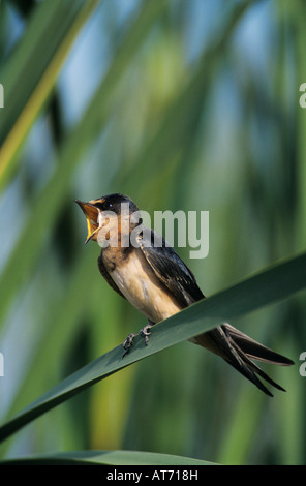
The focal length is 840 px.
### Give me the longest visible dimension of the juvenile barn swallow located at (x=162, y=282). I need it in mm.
Maybe 145 mm.

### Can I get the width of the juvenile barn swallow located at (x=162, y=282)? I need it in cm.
5 cm wide.

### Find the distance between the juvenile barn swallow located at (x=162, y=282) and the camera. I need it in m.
It's 0.44 m away.

